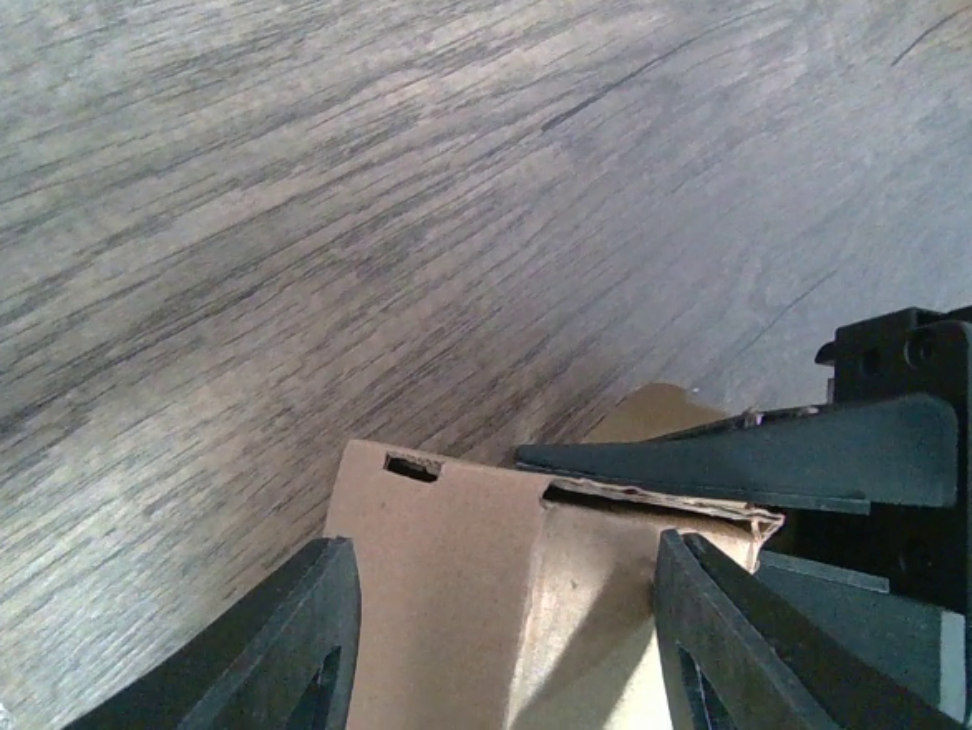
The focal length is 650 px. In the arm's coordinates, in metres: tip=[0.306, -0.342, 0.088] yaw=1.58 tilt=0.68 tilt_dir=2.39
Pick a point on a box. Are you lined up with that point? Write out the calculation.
Box: at (505, 579)
Spot straight below the gripper: (506, 574)
Error right in the picture ≈ 0.000 m
Error up in the picture ≈ -0.001 m
Picture right, in the arm's axes = (cos(yaw), sin(yaw)) = (cos(1.58), sin(1.58)) = (-0.009, 1.000)
Picture up, in the arm's axes = (-sin(yaw), cos(yaw)) = (-1.000, -0.009)
Move = error right * picture right + error up * picture up = 0.000 * (-0.009, 1.000) + (-0.001) * (-1.000, -0.009) = (0.001, 0.000) m
New position = tip + move = (0.306, -0.342) + (0.001, 0.000) = (0.307, -0.342) m
Length of the move = sqrt(0.001^2 + 0.000^2) = 0.001 m
Lined up (within 0.02 m)? 0.001 < 0.02, so yes
